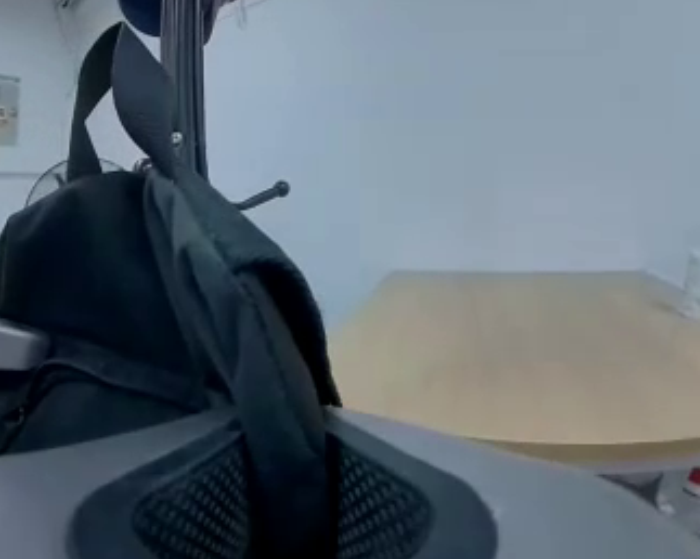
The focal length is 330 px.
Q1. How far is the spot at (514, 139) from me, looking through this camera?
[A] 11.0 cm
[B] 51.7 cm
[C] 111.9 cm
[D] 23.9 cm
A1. C

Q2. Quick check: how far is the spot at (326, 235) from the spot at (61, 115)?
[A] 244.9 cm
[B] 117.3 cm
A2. A

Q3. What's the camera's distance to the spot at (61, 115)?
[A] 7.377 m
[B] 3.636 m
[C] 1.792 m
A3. C

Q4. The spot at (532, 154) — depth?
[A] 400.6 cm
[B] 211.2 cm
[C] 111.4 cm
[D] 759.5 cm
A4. C

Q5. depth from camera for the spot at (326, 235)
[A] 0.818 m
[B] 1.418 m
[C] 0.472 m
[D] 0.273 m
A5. B

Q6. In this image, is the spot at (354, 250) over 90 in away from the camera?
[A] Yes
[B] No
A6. B

